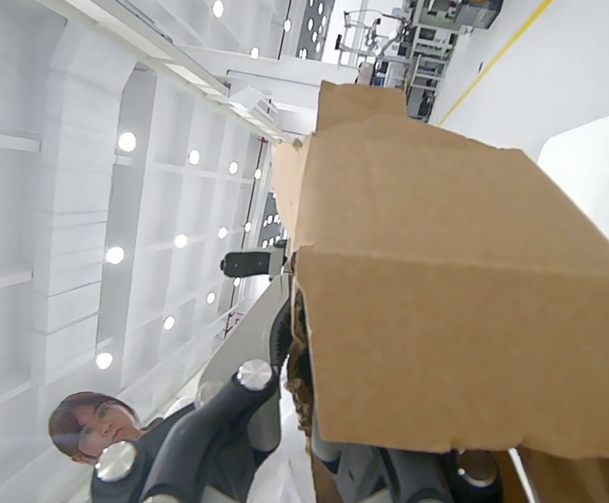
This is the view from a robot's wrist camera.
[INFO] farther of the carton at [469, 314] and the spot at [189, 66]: the spot at [189, 66]
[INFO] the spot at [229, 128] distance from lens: 22 feet
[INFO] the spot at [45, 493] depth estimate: 13 feet
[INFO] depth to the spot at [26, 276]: 13 feet
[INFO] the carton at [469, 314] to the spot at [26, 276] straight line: 17 feet
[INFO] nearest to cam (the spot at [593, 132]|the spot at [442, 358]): the spot at [442, 358]
